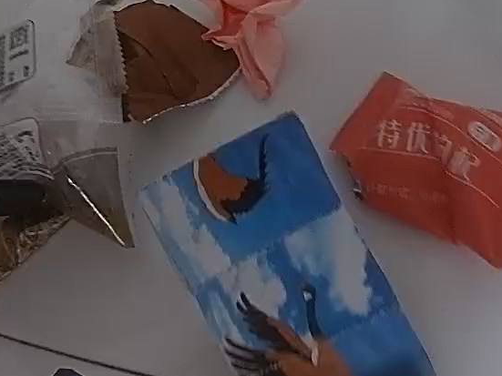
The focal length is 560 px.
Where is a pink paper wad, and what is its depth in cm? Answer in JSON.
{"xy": [248, 1], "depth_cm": 19.4}
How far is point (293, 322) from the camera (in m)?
0.15
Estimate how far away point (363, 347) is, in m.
0.15
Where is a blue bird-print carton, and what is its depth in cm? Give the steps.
Pixel: (297, 274)
Edge pixels: (217, 342), (374, 257)
Size in pixels = sqrt((374 - 217)**2 + (342 - 257)**2) = 179 px
True size ~ 4.8 cm
Depth = focal length * true size / size in pixels = 560 * 4.8 / 179 = 15.0 cm
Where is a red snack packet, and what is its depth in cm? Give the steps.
Pixel: (452, 163)
Edge pixels: (413, 228), (470, 106)
Size in pixels = sqrt((470 - 413)**2 + (228 - 106)**2) = 135 px
True size ~ 4.3 cm
Depth = focal length * true size / size in pixels = 560 * 4.3 / 135 = 17.8 cm
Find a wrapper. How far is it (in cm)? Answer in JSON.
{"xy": [5, 127], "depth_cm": 16.0}
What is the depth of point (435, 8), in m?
0.21
